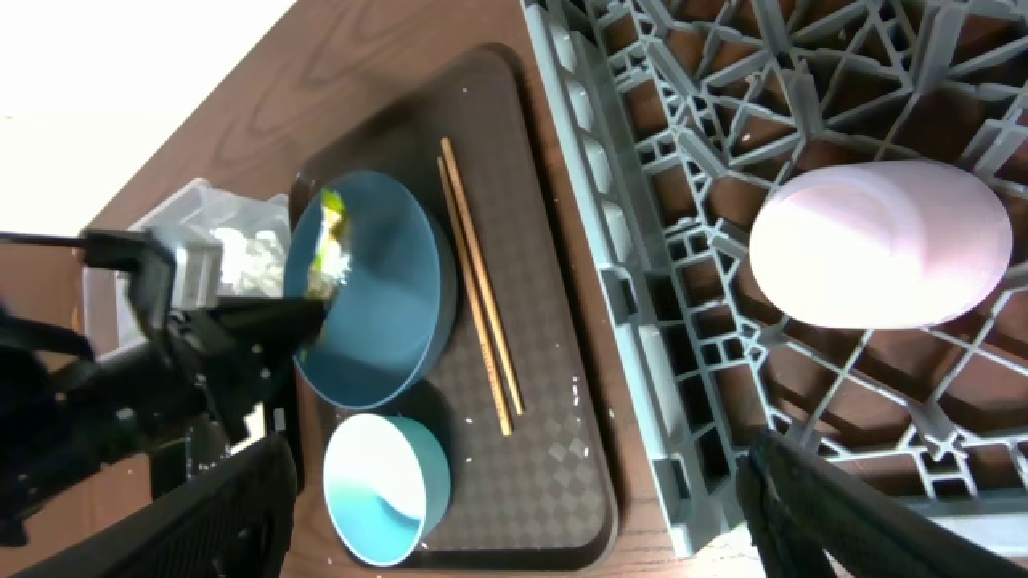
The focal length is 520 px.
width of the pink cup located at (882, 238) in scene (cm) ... 5.8
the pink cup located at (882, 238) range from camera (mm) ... 166
